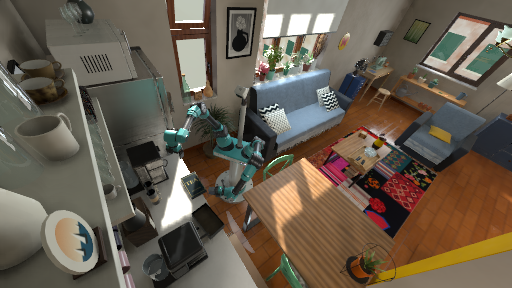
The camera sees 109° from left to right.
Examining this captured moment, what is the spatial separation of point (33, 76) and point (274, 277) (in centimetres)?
235.7

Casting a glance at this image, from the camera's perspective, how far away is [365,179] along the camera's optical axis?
122.49 inches

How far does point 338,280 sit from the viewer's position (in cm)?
135.6

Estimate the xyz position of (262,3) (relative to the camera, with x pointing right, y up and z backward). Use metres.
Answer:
(0.077, 1.659, -2.175)

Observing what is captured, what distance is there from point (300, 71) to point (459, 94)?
148.73 inches

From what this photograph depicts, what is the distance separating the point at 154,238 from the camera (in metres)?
1.284

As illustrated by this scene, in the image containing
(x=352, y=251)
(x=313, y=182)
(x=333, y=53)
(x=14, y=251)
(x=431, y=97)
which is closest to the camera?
(x=14, y=251)

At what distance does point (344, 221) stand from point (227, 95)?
7.138 feet

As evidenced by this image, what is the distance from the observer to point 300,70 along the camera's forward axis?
3484mm

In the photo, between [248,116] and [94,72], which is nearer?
[94,72]

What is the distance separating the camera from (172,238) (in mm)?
1046

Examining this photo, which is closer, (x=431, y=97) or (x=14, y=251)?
(x=14, y=251)

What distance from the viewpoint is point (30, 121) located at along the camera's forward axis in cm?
43.5

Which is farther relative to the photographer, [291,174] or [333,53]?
[333,53]

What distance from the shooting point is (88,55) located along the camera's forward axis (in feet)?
3.302

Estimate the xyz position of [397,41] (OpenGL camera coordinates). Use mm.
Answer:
(3695, 2677, -4810)

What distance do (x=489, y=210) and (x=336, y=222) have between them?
134.27 inches

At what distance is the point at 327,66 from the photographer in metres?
3.909

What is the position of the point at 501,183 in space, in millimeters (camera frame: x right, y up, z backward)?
(4689, -754, -3518)

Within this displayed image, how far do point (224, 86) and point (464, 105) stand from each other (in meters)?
5.532

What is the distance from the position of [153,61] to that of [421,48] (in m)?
5.915

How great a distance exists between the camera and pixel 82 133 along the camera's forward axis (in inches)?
21.10

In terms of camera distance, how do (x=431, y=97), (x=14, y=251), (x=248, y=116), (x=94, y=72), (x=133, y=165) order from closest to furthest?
1. (x=14, y=251)
2. (x=94, y=72)
3. (x=133, y=165)
4. (x=248, y=116)
5. (x=431, y=97)
